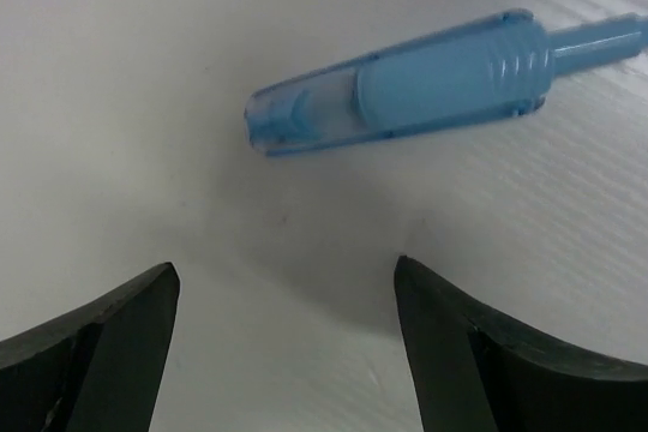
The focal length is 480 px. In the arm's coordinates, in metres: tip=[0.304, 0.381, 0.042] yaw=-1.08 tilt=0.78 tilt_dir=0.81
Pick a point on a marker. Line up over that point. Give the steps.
Marker: at (486, 70)
Where the gripper would land: (298, 264)
Offset right in the picture ≈ 0.056 m
Offset up in the picture ≈ 0.058 m
Picture right, in the arm's axes = (cos(yaw), sin(yaw)) = (cos(-1.08), sin(-1.08)) = (0.471, -0.882)
Picture up, in the arm's axes = (-sin(yaw), cos(yaw)) = (0.882, 0.471)
Move = offset right · picture right + offset up · picture up = 0.056 · (0.471, -0.882) + 0.058 · (0.882, 0.471) = (0.078, -0.022) m
Goal = tip + move = (0.304, 0.381) + (0.078, -0.022) = (0.382, 0.359) m
Length of the move = √(0.078² + (-0.022)²) = 0.081 m
Lined up before moving (within 0.02 m)? 0.081 ≥ 0.02, so no
